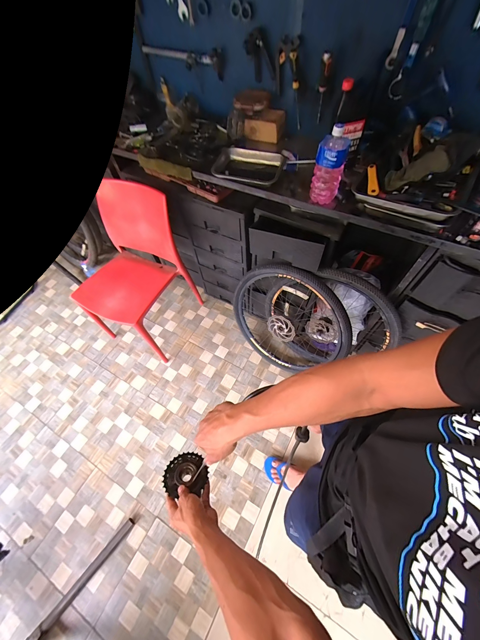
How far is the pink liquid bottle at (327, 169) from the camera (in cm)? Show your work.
Opposite edges: (340, 123), (319, 204)
Physical size parallel to the image plane ≈ 26.2 cm
Apparent size = √((340 − 319)² + (204 − 123)²) = 84 px
Focal length ≈ 250 px
Depth = focal length × physical size ÷ apparent size = 250 × 26.2 ÷ 84 = 78.0 cm
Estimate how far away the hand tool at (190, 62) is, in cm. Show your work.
Opposite edges: (143, 44), (224, 71)
Physical size parallel to the image plane ≈ 36.4 cm
Apparent size = √((224 − 143)² + (71 − 44)²) = 85 px
Depth = focal length × physical size ÷ apparent size = 250 × 36.4 ÷ 85 = 107.1 cm
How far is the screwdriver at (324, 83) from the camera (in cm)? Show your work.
Opposite edges: (327, 50), (318, 123)
Physical size parallel to the image plane ≈ 26.7 cm
Apparent size = √((327 − 318)² + (123 − 50)²) = 74 px
Depth = focal length × physical size ÷ apparent size = 250 × 26.7 ÷ 74 = 90.2 cm
